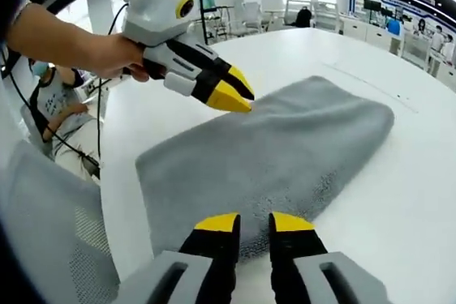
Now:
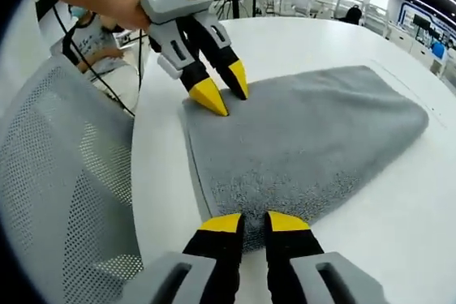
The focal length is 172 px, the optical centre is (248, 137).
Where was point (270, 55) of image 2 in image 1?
hidden
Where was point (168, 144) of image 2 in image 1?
[133, 208]
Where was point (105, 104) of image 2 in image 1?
[75, 174]
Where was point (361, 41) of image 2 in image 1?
[318, 44]
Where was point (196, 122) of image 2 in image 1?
[152, 185]
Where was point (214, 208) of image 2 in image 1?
hidden
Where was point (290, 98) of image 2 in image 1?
[237, 140]
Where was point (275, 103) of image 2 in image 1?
[221, 150]
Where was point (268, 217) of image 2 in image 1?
on the gripper
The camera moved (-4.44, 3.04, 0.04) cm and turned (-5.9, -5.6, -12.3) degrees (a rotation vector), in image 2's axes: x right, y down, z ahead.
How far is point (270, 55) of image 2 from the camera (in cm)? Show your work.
Same point in image 1: hidden, so can't triangulate
Depth ≈ 31.4 cm
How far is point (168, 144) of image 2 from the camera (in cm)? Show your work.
Same point in image 1: (133, 208)
Lens distortion: too large to triangulate
Depth ≈ 17.7 cm
